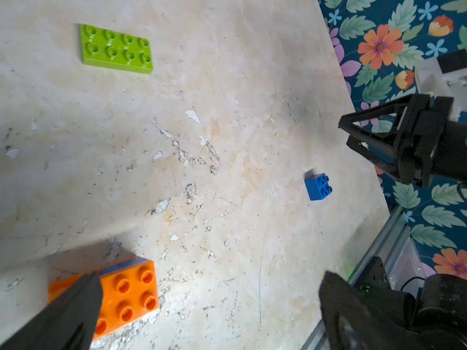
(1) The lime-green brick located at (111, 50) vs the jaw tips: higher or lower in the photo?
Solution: higher
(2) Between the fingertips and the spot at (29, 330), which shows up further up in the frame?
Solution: the fingertips
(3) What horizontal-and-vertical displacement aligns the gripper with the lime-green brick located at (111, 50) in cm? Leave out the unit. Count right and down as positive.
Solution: (-9.4, -7.1)
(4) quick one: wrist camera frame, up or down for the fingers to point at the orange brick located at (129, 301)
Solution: down
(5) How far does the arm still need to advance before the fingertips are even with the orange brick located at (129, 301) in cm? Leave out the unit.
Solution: 3.4
